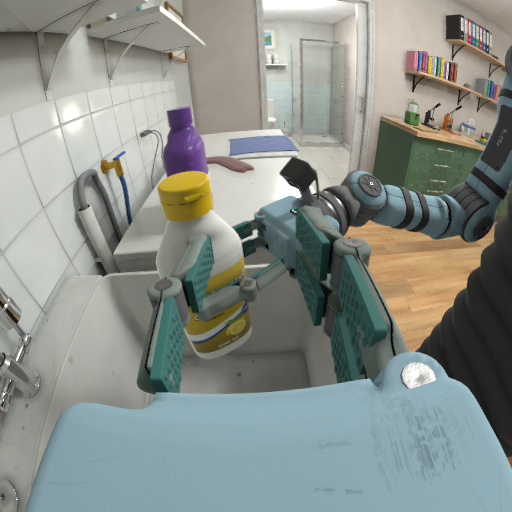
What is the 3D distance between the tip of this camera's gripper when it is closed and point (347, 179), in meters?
0.220

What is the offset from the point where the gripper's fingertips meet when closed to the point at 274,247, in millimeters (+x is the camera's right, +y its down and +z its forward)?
(21, -11, 143)

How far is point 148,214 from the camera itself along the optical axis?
687 mm

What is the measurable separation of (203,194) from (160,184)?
37 mm

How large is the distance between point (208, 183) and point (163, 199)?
3.4 cm

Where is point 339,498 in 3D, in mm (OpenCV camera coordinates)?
(11, 31, 20)

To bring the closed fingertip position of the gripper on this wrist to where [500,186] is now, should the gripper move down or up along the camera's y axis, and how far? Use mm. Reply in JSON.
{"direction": "up", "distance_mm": 111}

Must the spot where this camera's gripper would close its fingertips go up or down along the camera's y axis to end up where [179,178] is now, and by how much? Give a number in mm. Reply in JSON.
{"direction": "up", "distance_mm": 60}

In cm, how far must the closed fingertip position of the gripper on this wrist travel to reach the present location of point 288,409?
9.6

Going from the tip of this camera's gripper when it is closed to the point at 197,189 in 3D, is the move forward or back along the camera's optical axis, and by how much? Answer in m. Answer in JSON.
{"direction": "forward", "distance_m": 0.034}

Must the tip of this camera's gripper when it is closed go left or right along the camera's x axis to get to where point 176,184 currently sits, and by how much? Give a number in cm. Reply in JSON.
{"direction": "left", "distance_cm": 5.6}

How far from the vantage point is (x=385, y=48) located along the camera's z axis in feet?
4.833

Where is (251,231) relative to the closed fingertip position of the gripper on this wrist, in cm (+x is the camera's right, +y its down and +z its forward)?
(-0.4, -2.9, 14.6)

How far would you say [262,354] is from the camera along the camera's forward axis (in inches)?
25.88

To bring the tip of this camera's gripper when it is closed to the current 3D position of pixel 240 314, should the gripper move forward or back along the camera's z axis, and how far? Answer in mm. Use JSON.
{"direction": "forward", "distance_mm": 134}

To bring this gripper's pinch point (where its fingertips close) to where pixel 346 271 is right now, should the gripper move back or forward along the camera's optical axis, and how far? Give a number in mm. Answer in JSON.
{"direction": "back", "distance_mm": 50}

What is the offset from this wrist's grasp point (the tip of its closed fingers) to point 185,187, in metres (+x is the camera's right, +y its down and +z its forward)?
(-0.048, -0.049, 0.032)

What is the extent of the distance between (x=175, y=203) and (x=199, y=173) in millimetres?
34

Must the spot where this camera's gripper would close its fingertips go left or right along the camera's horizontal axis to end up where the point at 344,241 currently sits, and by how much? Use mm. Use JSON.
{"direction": "right", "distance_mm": 34}

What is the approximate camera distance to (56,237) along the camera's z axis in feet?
1.466
